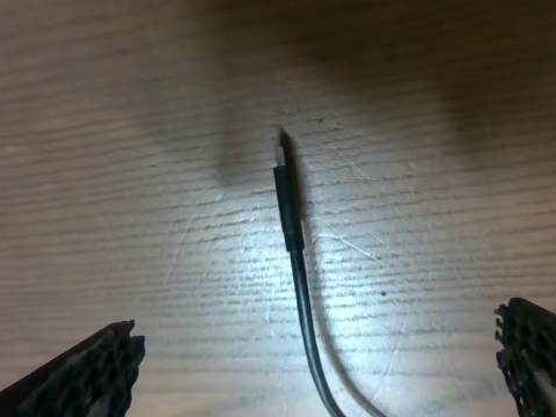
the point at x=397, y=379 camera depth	0.161 meters
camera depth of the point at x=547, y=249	0.131 meters
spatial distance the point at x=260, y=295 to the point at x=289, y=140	0.065 meters
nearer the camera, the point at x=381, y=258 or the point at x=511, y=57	the point at x=511, y=57
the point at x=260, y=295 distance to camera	0.155 meters
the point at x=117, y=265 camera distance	0.158 meters
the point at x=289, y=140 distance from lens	0.130 meters
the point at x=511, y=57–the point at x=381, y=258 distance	0.080 meters
